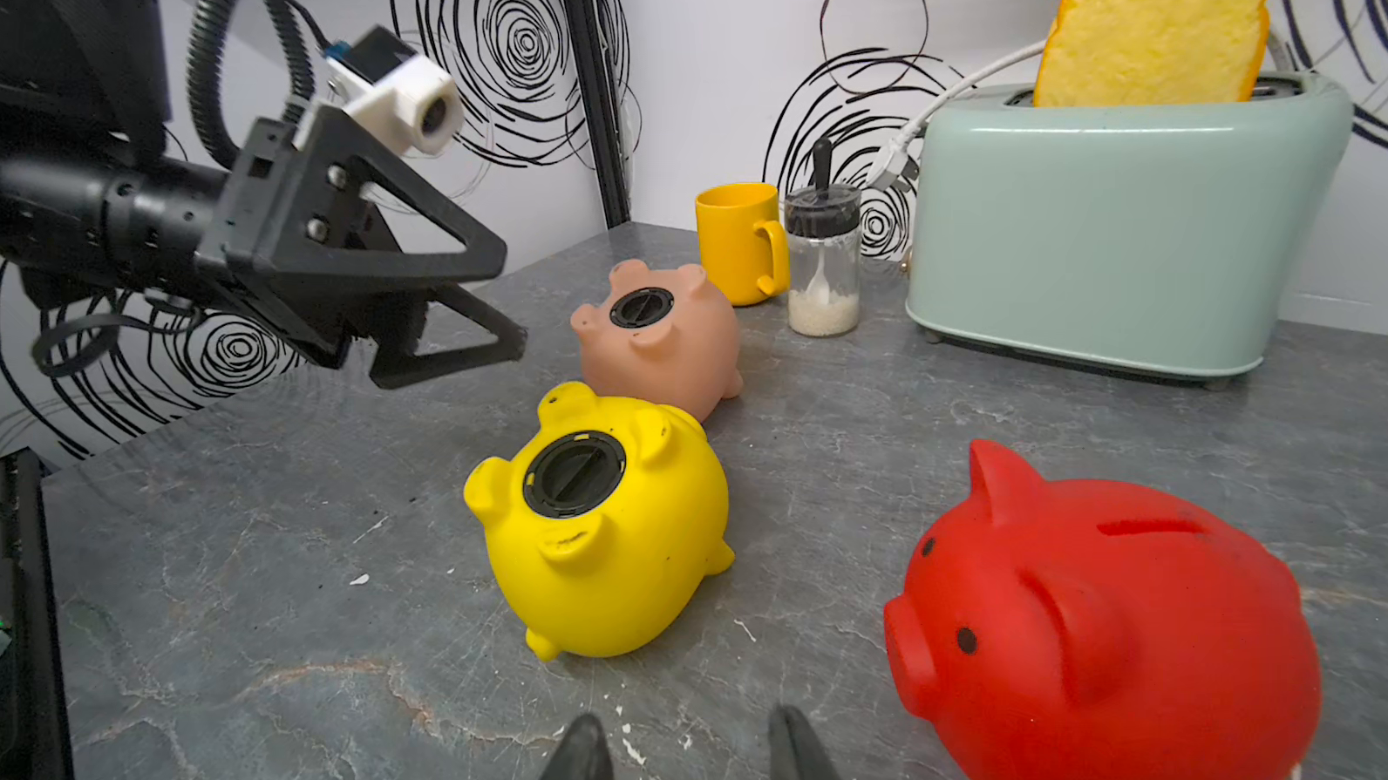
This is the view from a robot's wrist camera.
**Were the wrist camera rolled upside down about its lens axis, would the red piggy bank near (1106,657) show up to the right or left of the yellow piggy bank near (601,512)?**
left

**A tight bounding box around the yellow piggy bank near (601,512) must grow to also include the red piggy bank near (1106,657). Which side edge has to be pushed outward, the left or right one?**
right

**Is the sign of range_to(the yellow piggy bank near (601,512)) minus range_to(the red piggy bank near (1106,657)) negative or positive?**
positive

